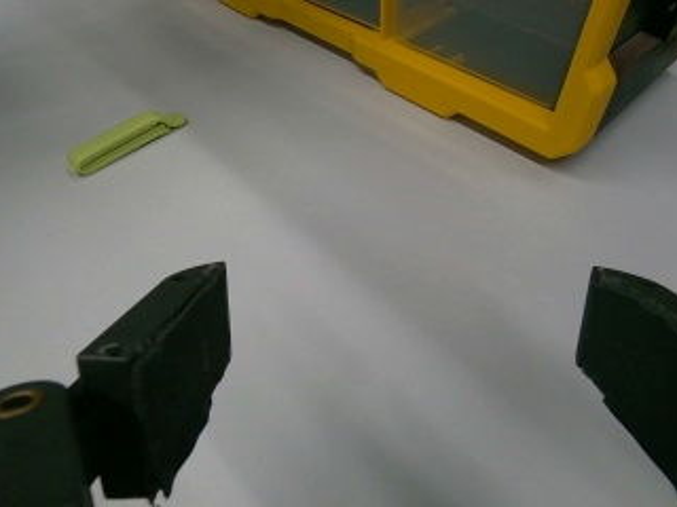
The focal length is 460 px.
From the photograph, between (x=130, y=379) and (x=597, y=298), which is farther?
(x=597, y=298)

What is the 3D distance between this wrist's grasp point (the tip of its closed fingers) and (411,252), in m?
0.096

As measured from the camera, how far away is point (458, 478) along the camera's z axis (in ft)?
0.479

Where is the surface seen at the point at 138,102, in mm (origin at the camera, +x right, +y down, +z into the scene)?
(-127, -96, 297)

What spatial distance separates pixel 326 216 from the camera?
22.2 centimetres

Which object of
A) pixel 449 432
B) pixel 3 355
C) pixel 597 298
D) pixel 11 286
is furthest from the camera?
pixel 11 286

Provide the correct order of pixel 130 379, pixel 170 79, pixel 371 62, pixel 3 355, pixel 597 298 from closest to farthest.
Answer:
pixel 130 379
pixel 597 298
pixel 3 355
pixel 371 62
pixel 170 79

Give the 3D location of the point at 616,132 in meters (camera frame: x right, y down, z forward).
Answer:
(0.156, -0.068, 0.250)

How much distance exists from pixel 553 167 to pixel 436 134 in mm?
65

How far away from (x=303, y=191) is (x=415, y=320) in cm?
9.2

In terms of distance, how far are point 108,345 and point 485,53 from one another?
236mm

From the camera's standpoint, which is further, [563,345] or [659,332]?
[563,345]

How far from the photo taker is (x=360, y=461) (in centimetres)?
15.1

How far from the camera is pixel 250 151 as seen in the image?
0.258 m

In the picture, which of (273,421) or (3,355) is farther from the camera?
(3,355)

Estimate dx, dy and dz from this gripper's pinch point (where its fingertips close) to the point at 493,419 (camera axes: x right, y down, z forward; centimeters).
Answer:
(4.0, 5.1, 4.5)

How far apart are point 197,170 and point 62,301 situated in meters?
0.092

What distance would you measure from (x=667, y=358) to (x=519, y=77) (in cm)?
19.5

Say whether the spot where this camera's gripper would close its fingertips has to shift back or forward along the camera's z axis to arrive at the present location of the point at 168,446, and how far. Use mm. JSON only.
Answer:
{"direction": "back", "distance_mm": 42}

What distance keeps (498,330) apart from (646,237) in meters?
0.088

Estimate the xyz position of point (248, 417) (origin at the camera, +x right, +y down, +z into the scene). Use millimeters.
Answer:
(-32, 58, 164)

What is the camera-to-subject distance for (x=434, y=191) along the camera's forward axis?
0.229 m

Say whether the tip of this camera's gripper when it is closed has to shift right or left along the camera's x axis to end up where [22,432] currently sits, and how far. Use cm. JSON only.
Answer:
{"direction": "left", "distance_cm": 5.1}

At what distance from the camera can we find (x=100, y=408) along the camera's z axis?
0.210 feet

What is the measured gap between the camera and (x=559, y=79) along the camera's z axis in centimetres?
21.4

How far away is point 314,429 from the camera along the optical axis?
0.523ft

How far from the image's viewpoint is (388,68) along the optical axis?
10.87 inches
